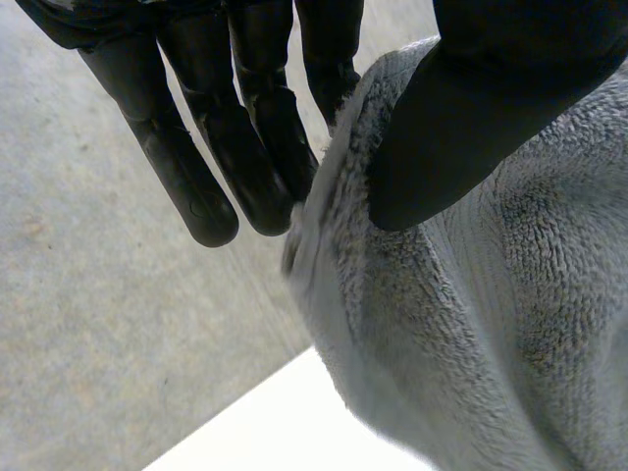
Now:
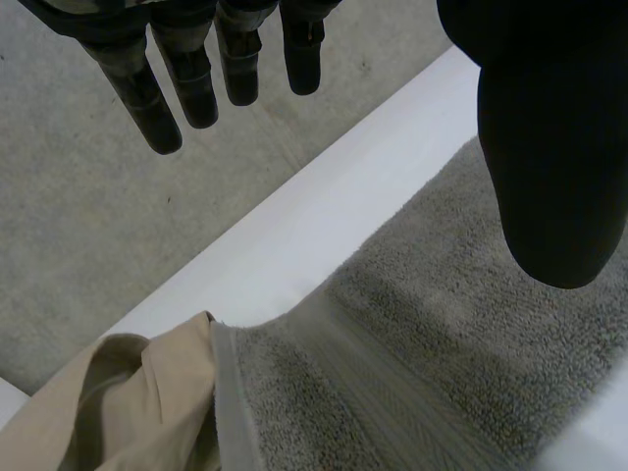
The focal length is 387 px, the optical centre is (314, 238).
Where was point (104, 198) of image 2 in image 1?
[104, 377]
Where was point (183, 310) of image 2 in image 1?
out of view
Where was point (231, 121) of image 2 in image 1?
[238, 309]
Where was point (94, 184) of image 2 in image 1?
[98, 363]
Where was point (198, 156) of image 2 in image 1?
[203, 340]
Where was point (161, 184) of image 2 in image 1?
[162, 366]
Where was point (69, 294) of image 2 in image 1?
out of view
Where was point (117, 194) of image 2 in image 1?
[117, 374]
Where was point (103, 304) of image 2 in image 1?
out of view
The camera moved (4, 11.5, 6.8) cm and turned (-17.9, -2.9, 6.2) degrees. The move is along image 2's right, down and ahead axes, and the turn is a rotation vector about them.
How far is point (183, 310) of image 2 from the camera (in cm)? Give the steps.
Match in image 1: out of view, so can't triangulate
Estimated depth ≈ 48.5 cm
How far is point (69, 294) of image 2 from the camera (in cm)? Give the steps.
Match in image 1: out of view, so can't triangulate
Estimated depth ≈ 59.6 cm
